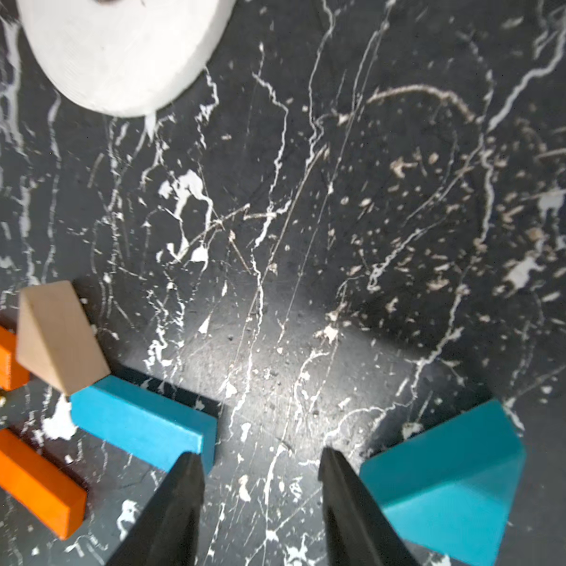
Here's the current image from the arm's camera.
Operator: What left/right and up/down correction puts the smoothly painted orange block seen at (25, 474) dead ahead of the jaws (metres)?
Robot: That's 0.164 meters to the left and 0.117 meters down.
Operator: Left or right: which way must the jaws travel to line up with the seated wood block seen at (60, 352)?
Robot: The seated wood block seen at (60, 352)? left.
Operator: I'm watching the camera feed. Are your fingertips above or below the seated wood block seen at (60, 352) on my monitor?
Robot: In the image, the fingertips are below the seated wood block seen at (60, 352).
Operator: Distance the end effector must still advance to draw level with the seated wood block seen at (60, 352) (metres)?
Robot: Something like 0.072 meters.
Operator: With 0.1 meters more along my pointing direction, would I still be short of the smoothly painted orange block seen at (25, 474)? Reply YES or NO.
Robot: NO
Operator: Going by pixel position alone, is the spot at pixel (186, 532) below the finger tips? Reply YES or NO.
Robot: YES.
